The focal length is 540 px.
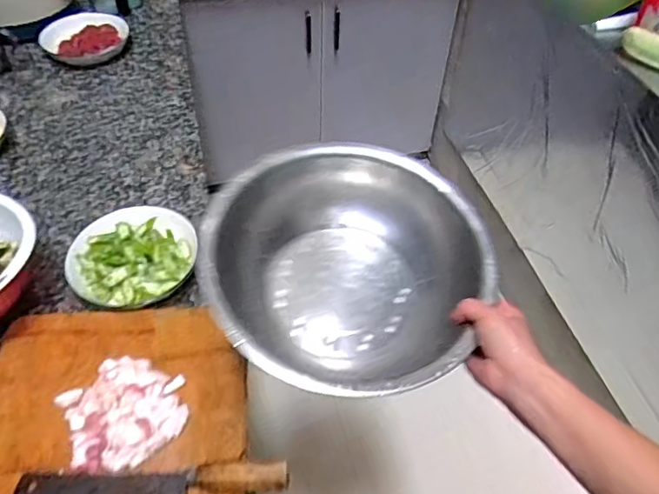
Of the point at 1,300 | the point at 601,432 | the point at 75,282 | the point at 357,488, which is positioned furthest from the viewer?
the point at 357,488

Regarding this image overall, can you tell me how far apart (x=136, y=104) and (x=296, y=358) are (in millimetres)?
650

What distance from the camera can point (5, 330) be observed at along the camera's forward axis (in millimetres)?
674

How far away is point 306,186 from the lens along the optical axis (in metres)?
0.581

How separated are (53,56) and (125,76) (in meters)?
0.154

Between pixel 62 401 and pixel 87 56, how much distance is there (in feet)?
2.409

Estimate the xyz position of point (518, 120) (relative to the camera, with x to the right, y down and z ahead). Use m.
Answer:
(0.486, -0.325, 1.378)

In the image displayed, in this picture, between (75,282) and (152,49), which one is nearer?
(75,282)

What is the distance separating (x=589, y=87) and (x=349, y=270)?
0.830 m

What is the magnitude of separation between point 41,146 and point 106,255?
0.320m

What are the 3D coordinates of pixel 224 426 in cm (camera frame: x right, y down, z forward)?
(-11.4, 19.5, 58.3)

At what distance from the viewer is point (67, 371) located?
0.623m

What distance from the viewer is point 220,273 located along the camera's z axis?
49.0cm

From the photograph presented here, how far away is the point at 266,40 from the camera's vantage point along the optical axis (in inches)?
59.25

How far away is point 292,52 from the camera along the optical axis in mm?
1527

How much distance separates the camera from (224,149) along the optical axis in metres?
1.642

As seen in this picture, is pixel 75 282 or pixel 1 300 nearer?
pixel 1 300

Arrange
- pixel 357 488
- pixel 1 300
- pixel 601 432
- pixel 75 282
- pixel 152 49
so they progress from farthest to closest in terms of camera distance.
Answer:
pixel 357 488, pixel 152 49, pixel 75 282, pixel 1 300, pixel 601 432

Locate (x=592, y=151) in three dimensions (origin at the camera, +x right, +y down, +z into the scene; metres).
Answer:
(0.560, -0.203, 1.140)

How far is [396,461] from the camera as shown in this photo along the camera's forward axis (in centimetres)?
125.7

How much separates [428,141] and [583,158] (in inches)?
29.54

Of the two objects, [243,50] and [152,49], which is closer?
[152,49]

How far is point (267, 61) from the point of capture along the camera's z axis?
153.7 centimetres
